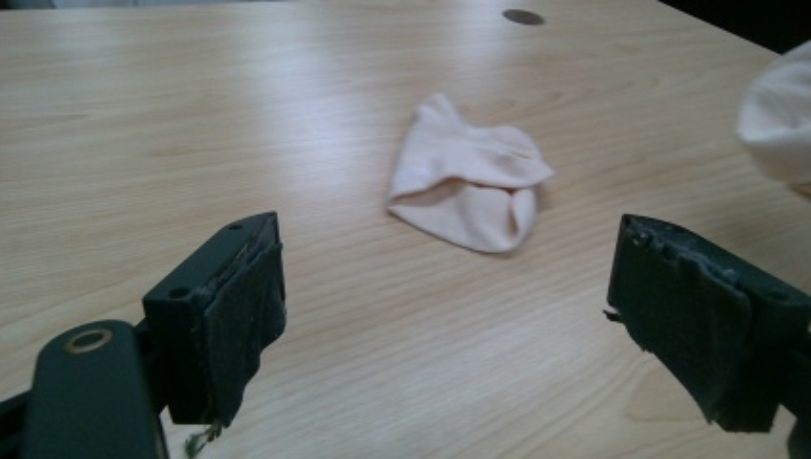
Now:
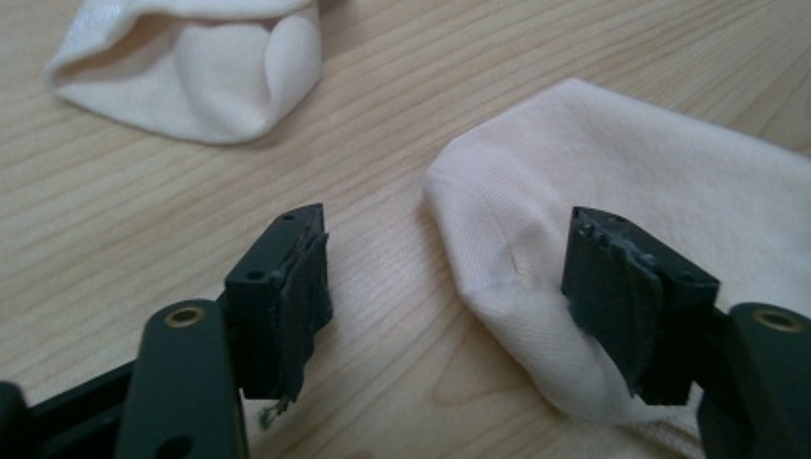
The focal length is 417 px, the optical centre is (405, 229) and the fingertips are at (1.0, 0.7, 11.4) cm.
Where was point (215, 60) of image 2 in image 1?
[483, 205]
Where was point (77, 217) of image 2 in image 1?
[407, 277]
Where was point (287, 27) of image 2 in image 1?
[525, 194]
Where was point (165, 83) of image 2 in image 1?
[448, 212]
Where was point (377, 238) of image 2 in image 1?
[579, 320]
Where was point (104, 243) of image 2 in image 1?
[424, 294]
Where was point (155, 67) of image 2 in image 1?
[442, 203]
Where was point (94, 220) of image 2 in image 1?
[416, 281]
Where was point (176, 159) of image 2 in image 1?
[456, 255]
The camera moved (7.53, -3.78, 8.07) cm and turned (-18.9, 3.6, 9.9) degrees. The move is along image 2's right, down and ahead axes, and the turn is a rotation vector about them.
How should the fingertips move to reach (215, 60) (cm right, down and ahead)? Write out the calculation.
In image 1: (483, 205)
Lens distortion: small
Corrected for the turn = (483, 205) rotated by (18.9, -3.6, -9.9) degrees = (443, 48)
Parallax in x = 443 − 215 = 228 px
Pixels from centre = 443 − 405 = 38 px
Depth = (focal length × move right − pixels from centre × move ahead) ÷ parallax = (417 × 7.53 − 38 × 8.07) ÷ 228 = (3140.01 − 306.66) ÷ 228 = 2833.35 ÷ 228 = 12.4 cm
Right of the camera = (x − centre x) × depth ÷ focal length = (215 − 405) × 12.4 ÷ 417 = -5.6 cm
Down from the camera = (y − centre y) × depth ÷ focal length = (60 − 229) × 12.4 ÷ 417 = -5.0 cm
Offset = (right, down, depth) − fingertips = (-5.6, -5.0, 12.4) − (1.0, 0.7, 11.4) = (-6.6, -5.7, 1.0) cm
Would closing now pinch that exact spot? no
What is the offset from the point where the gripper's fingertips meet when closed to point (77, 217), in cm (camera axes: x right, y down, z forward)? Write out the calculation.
In image 1: (407, 277)
Lens distortion: small
Corrected for the turn = (407, 277) rotated by (18.9, -3.6, -9.9) degrees = (377, 140)
Parallax in x = 377 − 77 = 300 px
Pixels from centre = 377 − 405 = -28 px
Depth = (focal length × move right − pixels from centre × move ahead) ÷ parallax = (417 × 7.53 − (-28) × 8.07) ÷ 300 = (3140.01 − (-225.96)) ÷ 300 = 3365.97 ÷ 300 = 11.2 cm
Right of the camera = (x − centre x) × depth ÷ focal length = (77 − 405) × 11.2 ÷ 417 = -8.8 cm
Down from the camera = (y − centre y) × depth ÷ focal length = (217 − 229) × 11.2 ÷ 417 = -0.3 cm
Offset = (right, down, depth) − fingertips = (-8.8, -0.3, 11.2) − (1.0, 0.7, 11.4) = (-9.8, -1.0, -0.2) cm
Would closing now pinch that exact spot? no
